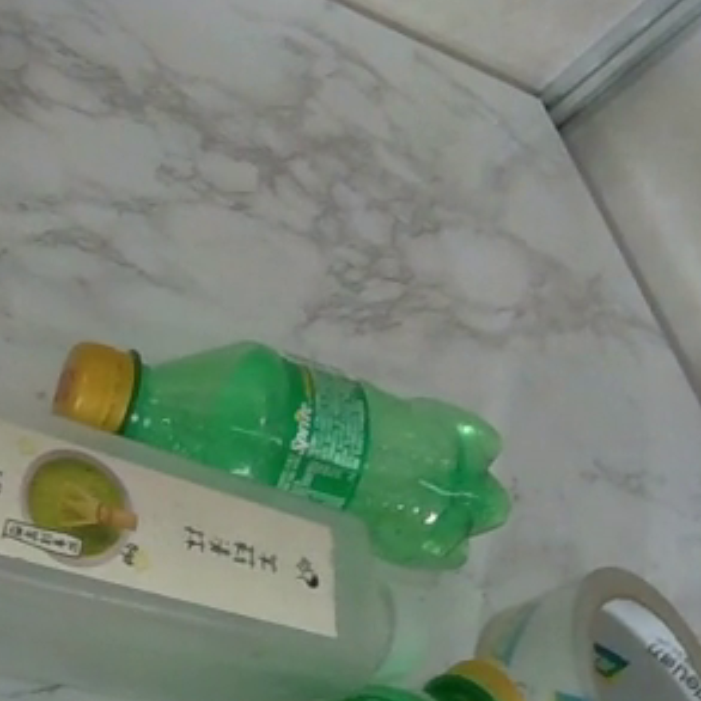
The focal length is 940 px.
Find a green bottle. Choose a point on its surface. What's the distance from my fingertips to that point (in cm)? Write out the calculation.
Where the fingertips would meet: at (264, 642), depth ≈ 9.5 cm
Green bottle: at (307, 439), depth ≈ 29.2 cm
Ahead = object depth - fingertip depth = 29.2 - 9.5 = 19.7 cm
Right of the fingertips ≈ 1.5 cm
Down from the fingertips ≈ -0.2 cm
Straight-line distance = √(ahead² + right² + down²) = √(19.7² + 1.5² + (-0.2)²) = 19.8 cm
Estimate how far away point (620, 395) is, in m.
0.584
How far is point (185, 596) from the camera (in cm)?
22.9
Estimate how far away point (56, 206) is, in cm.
35.7
